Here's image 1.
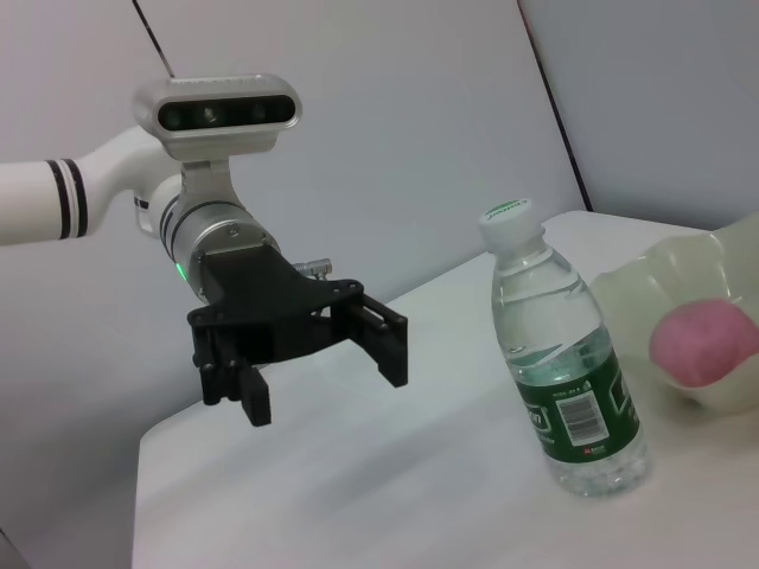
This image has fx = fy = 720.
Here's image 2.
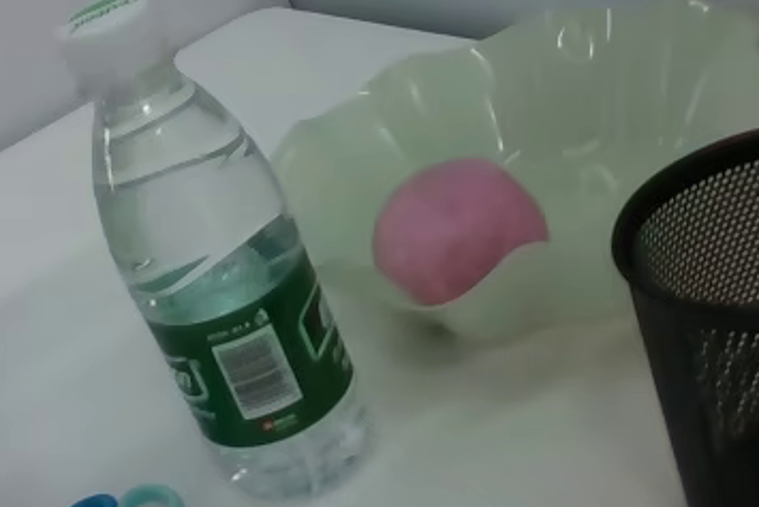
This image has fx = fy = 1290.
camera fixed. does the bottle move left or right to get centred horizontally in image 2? right
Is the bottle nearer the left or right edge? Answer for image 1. right
